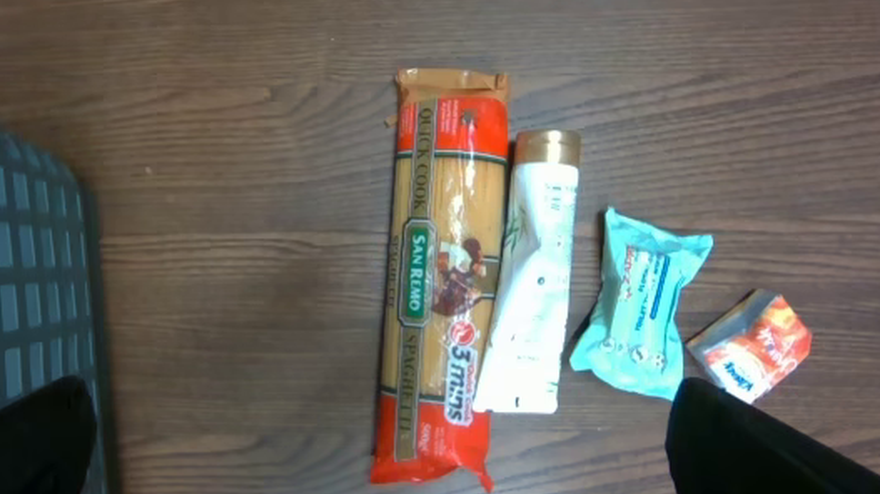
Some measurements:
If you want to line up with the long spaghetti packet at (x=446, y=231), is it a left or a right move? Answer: right
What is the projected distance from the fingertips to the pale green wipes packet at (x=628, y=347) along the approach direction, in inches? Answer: 9.6 in
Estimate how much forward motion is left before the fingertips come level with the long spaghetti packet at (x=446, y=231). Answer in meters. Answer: 0.287 m
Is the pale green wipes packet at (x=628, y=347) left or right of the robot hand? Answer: right
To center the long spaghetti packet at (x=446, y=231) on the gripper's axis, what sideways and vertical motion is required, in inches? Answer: right by 2.2 in and down by 4.5 in
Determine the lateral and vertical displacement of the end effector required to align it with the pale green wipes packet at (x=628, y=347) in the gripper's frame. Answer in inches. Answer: right by 7.4 in and down by 7.5 in
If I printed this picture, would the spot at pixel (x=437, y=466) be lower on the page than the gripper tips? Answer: yes
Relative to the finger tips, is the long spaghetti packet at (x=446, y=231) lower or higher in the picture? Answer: higher
